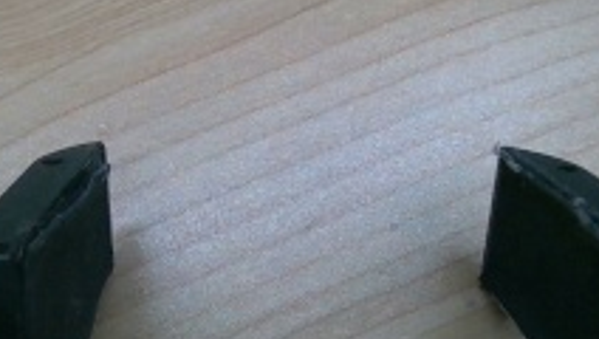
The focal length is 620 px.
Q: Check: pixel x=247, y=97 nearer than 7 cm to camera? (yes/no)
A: no
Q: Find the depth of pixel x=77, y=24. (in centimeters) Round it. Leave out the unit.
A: 13
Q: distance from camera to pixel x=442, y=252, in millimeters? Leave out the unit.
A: 111
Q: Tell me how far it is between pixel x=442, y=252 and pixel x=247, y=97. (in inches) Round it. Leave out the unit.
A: 2
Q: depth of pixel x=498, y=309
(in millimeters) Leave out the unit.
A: 107
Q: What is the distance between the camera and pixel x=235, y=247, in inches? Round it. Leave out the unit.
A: 4
